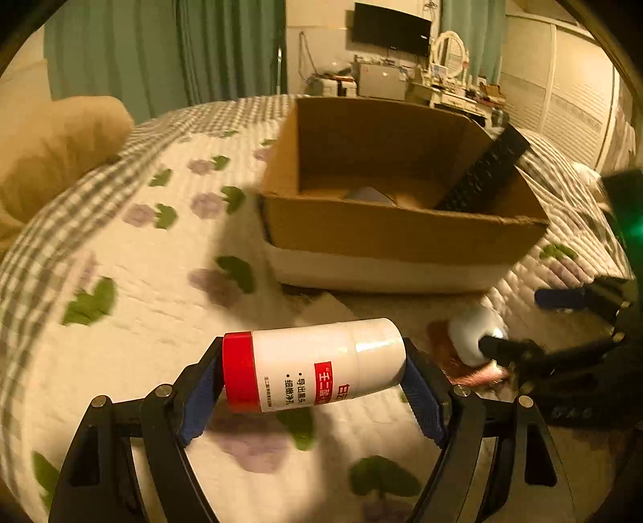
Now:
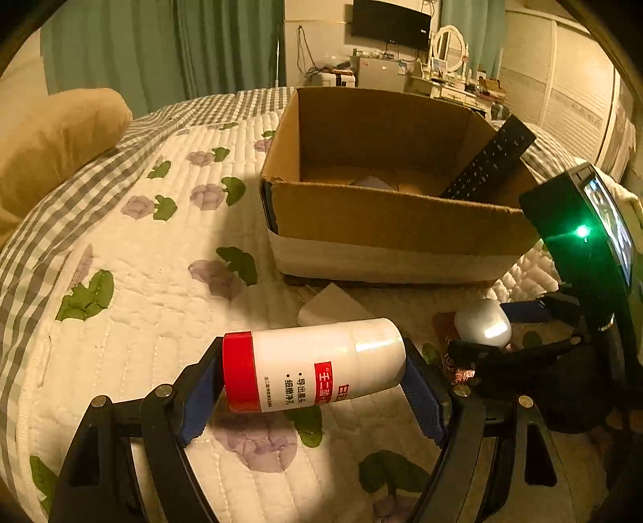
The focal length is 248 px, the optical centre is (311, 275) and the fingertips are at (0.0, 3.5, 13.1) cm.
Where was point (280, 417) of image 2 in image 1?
[273, 421]
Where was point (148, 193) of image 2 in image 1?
[150, 201]
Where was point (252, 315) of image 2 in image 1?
[249, 323]
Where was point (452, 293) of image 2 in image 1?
[445, 303]
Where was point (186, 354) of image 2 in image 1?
[184, 360]
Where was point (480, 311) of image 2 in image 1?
[475, 319]
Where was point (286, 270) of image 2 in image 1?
[283, 280]
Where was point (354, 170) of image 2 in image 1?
[352, 179]
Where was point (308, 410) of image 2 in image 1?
[303, 414]
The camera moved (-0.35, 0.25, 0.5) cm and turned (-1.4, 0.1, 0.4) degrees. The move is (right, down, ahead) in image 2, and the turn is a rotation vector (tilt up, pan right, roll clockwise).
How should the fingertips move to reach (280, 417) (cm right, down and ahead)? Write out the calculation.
Match in image 1: (273, 421)
Lens distortion: too large to triangulate
Estimated depth ~ 12.0 cm
Right of the camera ~ -1.7 cm
Down from the camera ~ 7.8 cm
From the fingertips = (right, down, depth) - fingertips = (-1.7, 7.8, 12.0) - (0.0, 3.5, 13.1) = (-1.7, 4.3, -1.1) cm
If I closed now, would that point be between the fingertips? no
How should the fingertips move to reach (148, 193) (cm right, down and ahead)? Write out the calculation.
Match in image 1: (150, 201)
Lens distortion: too large to triangulate
Estimated depth ~ 21.3 cm
Right of the camera ~ -17.5 cm
Down from the camera ~ -8.8 cm
From the fingertips = (right, down, depth) - fingertips = (-17.5, -8.8, 21.3) - (0.0, 3.5, 13.1) = (-17.5, -12.3, 8.2) cm
If I closed now, would that point be between the fingertips? no
